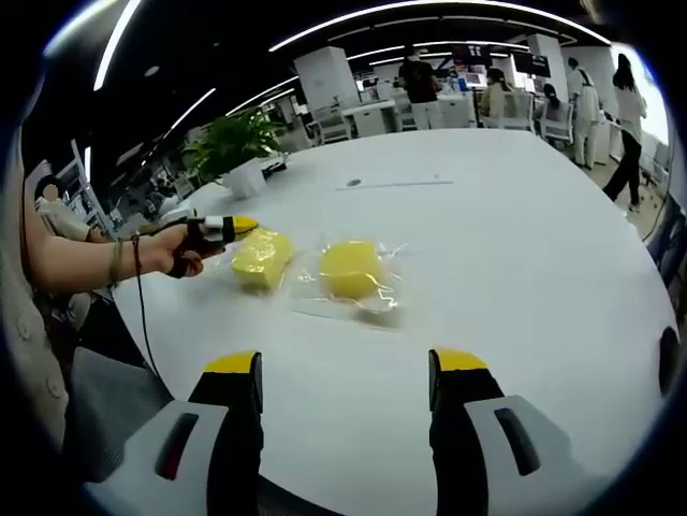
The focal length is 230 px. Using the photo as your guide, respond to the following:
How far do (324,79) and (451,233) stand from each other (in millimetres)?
5727

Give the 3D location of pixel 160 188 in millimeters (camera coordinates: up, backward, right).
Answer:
(1685, -4185, -4701)

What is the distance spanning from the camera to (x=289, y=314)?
297mm

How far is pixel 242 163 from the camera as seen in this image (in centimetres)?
70.8

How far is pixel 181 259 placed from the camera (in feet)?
1.012

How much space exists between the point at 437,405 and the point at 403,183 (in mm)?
500

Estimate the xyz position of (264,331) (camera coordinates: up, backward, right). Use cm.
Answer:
(-10.5, -28.4, -10.9)

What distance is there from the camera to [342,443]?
0.502 feet

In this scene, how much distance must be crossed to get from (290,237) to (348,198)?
0.541ft

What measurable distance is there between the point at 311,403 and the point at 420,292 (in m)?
0.177

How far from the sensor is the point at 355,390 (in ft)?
0.635

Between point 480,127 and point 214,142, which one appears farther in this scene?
point 480,127

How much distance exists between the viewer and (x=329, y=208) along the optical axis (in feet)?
1.669

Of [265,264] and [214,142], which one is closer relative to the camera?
[265,264]

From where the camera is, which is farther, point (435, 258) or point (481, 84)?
point (481, 84)

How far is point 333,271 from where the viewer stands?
28.4 cm

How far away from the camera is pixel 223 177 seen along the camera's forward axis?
2.377 feet
